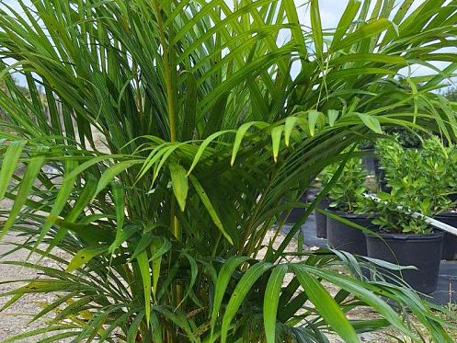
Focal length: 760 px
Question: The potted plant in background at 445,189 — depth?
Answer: 11.9 ft.

